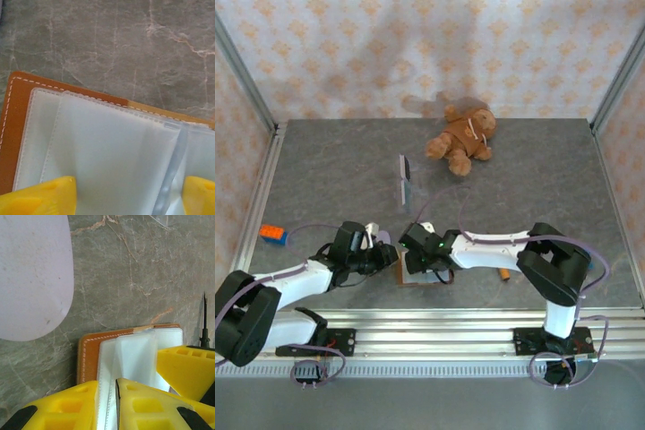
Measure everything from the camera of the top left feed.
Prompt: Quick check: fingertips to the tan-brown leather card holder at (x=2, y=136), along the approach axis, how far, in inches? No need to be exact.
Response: about 1in

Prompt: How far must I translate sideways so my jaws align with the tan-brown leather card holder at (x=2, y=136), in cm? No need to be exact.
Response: 7cm to the left

